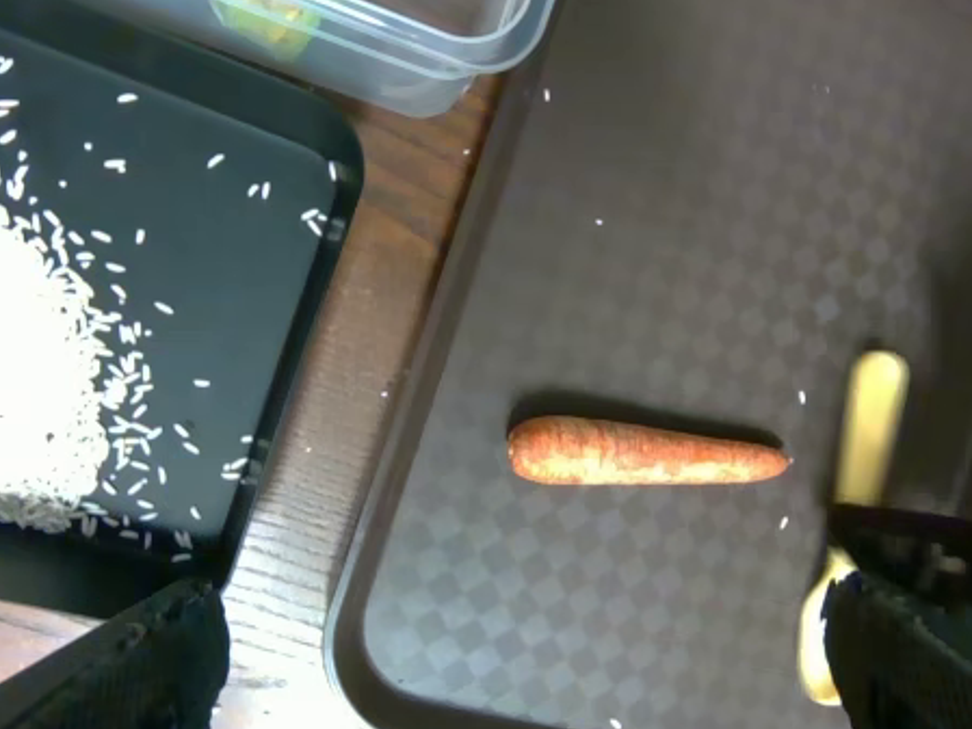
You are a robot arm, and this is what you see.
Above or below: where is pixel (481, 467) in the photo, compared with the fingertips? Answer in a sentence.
Pixel (481, 467) appears above the fingertips in the photo.

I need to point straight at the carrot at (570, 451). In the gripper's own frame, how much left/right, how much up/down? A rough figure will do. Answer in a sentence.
Go 2 cm right and 8 cm down.

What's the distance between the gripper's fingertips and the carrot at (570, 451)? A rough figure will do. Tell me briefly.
Estimated at 19 cm.

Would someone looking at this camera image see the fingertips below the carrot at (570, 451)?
Yes.

